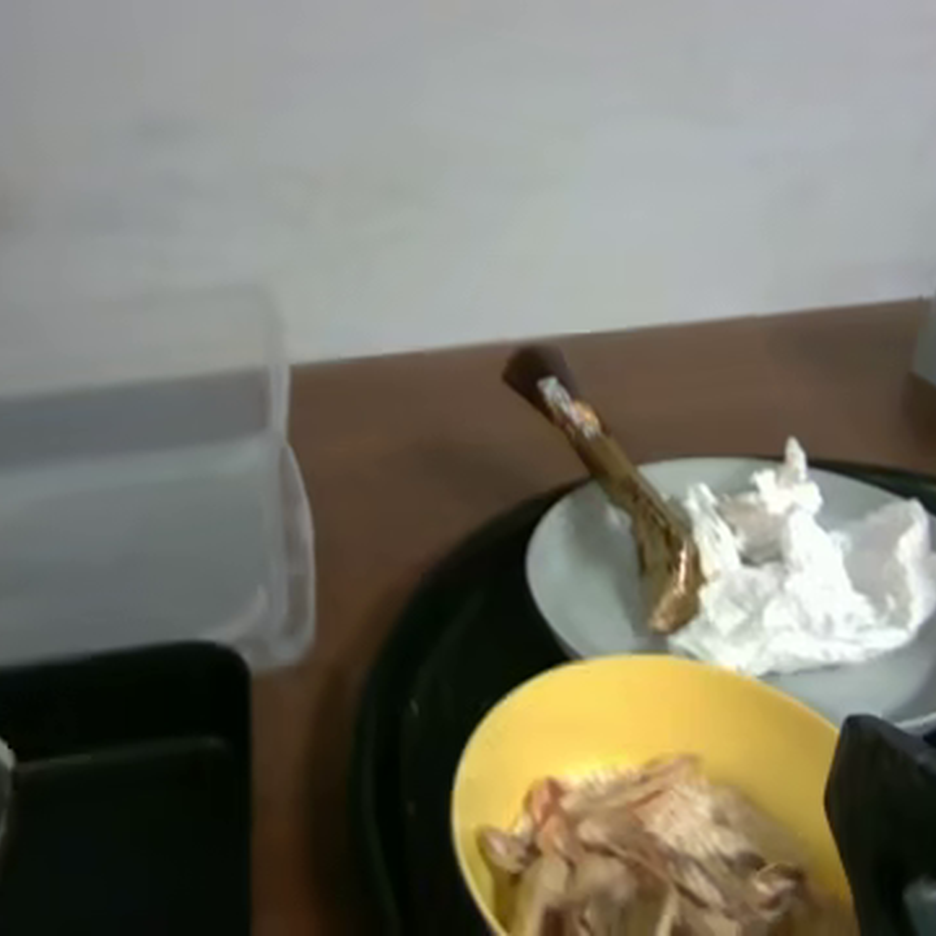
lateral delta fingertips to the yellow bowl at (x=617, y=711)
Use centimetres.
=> Right 6.4 cm
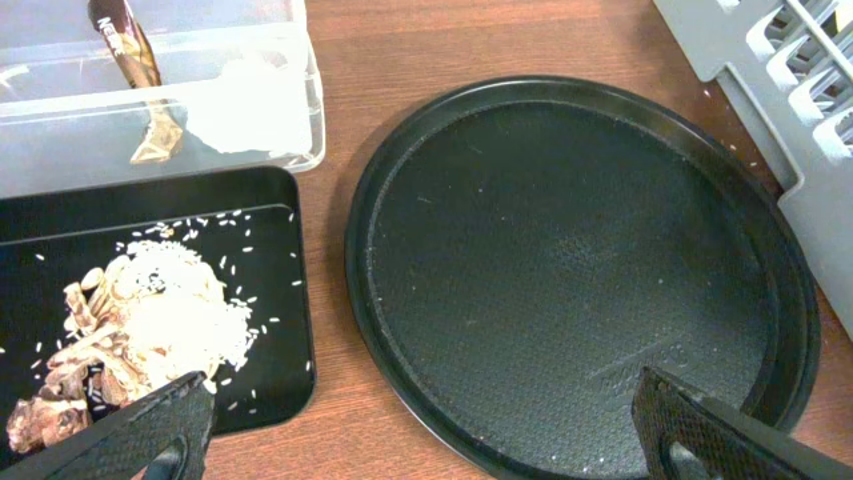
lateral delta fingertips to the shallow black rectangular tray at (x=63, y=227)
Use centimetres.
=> Left 27.8 cm
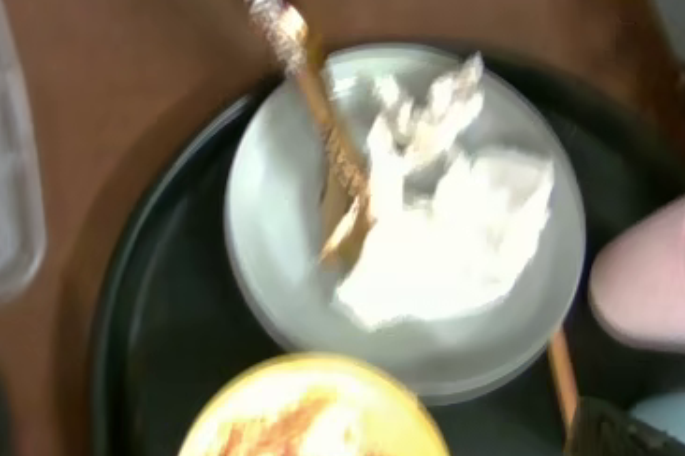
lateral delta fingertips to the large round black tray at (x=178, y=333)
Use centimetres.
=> Left 4.9 cm
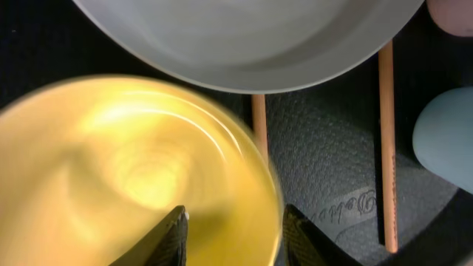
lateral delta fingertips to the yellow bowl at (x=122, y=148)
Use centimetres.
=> Left 5.9 cm
